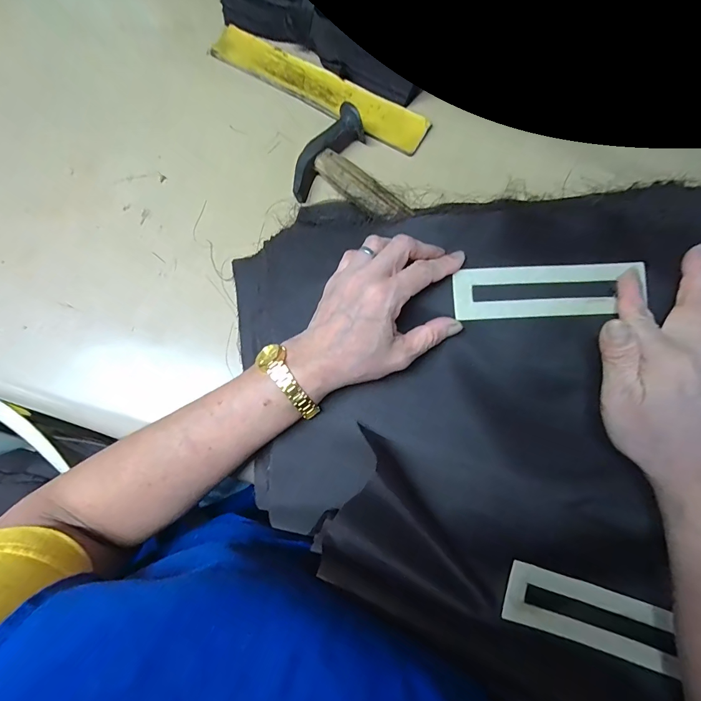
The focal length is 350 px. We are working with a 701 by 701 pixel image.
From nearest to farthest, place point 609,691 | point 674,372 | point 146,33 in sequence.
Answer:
point 674,372 < point 609,691 < point 146,33

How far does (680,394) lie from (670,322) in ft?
0.20

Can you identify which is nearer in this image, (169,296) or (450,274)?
(450,274)

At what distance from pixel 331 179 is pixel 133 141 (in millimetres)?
219

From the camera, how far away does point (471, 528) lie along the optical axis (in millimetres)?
276

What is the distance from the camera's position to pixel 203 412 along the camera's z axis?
260 mm

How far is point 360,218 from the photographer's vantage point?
34.5cm

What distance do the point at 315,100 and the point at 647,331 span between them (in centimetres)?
40.1

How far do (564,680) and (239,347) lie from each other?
37.2cm

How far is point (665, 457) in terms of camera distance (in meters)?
0.23

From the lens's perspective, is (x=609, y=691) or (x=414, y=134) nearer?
(x=609, y=691)

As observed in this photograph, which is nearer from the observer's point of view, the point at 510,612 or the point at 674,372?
the point at 674,372

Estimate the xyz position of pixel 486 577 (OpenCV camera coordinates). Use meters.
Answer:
(0.104, 0.173, 0.266)

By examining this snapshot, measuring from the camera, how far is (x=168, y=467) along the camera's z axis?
0.819 ft

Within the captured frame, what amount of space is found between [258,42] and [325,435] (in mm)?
465

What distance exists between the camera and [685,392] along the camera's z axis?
230 mm

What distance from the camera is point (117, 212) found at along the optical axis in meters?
0.37

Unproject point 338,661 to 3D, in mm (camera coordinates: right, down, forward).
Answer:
(-6, 148, 166)

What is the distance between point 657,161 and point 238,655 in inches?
21.66

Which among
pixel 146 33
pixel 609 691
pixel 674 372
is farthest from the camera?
pixel 146 33

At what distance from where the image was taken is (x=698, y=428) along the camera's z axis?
0.23m

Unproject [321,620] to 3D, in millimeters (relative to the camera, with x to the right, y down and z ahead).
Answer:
(-15, 139, 179)

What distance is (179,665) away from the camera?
0.14m
